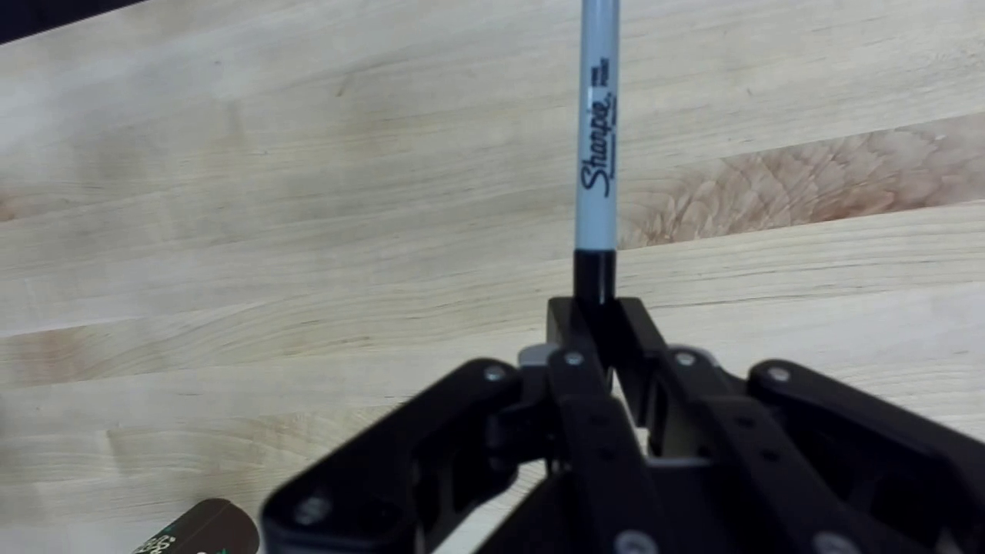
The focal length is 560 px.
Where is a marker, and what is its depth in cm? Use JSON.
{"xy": [596, 231], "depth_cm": 16.1}
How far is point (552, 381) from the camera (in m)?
0.118
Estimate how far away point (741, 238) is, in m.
0.311
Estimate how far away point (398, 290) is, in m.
0.361
